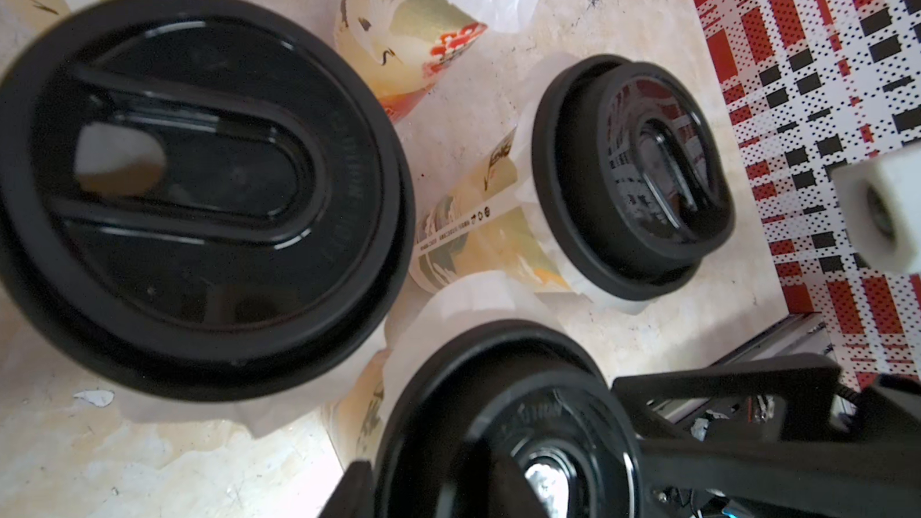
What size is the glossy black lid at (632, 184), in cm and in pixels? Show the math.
True size ≈ 8.6 cm
Endpoints: (588, 58), (669, 291)
Size in pixels = √((669 − 588)² + (291 − 58)²) = 247 px
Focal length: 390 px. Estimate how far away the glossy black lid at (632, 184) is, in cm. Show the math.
Distance from the camera = focal length × true size / size in pixels = 390 × 8.6 / 247 = 13.6 cm
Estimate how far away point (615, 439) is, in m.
0.106
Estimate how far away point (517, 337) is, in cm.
10.5
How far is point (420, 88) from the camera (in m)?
0.227
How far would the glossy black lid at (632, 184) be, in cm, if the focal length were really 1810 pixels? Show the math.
Distance from the camera = focal length × true size / size in pixels = 1810 × 8.6 / 247 = 63.0 cm
